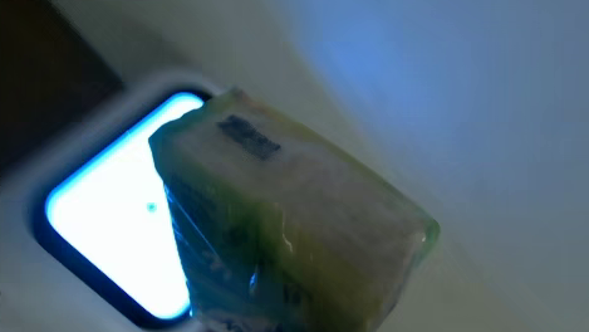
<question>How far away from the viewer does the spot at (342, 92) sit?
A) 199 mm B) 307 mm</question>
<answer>A</answer>
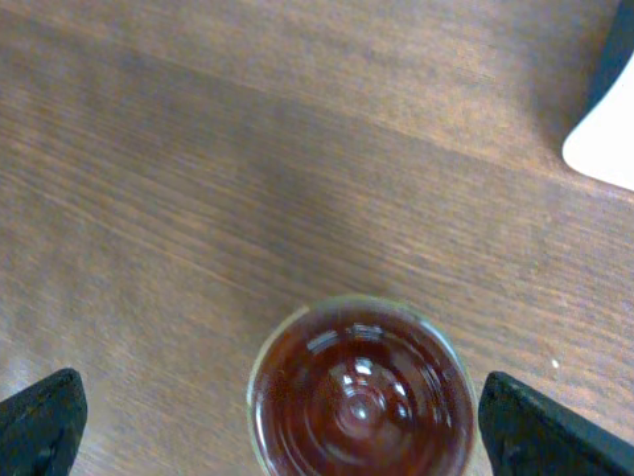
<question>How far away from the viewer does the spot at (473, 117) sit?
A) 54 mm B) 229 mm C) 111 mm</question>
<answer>B</answer>
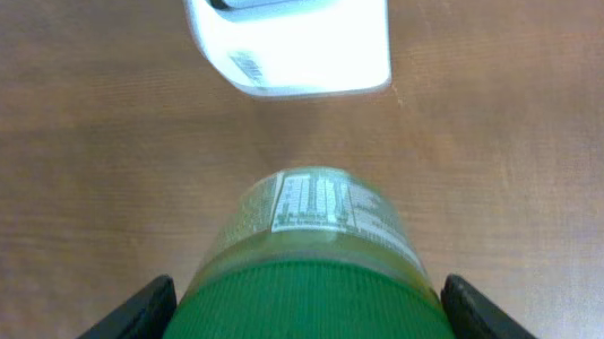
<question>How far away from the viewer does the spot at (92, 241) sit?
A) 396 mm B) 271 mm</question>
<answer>B</answer>
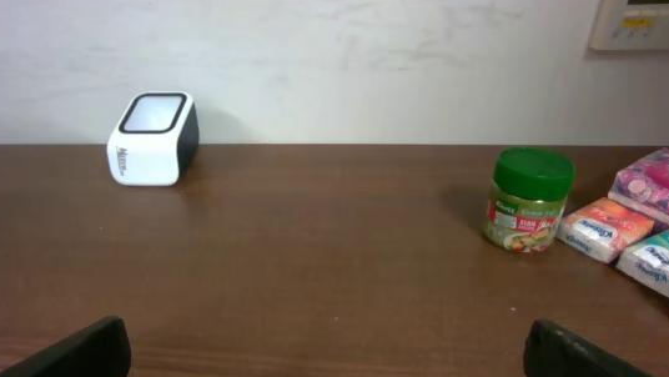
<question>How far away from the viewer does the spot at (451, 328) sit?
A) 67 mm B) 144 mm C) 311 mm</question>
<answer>C</answer>
